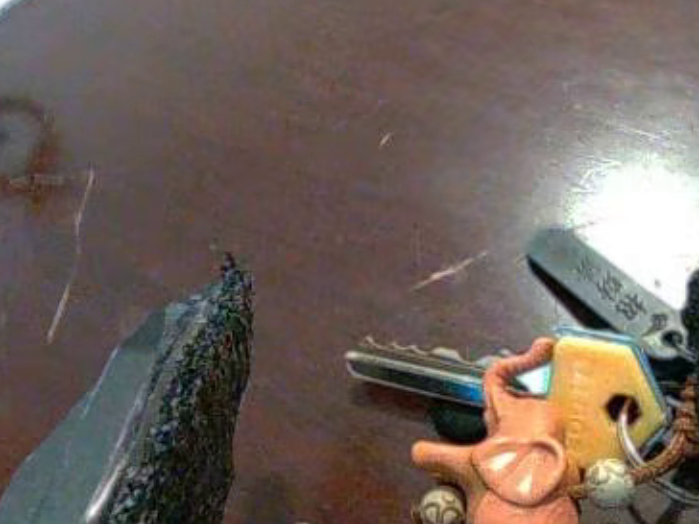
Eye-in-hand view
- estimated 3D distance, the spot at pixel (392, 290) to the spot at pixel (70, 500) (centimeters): 8.0
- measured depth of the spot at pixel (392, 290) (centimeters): 14.3
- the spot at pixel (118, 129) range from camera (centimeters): 19.6
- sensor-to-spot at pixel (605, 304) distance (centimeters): 12.7
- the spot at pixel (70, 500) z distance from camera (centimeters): 7.1
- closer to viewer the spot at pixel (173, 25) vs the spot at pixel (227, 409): spot at pixel (227, 409)
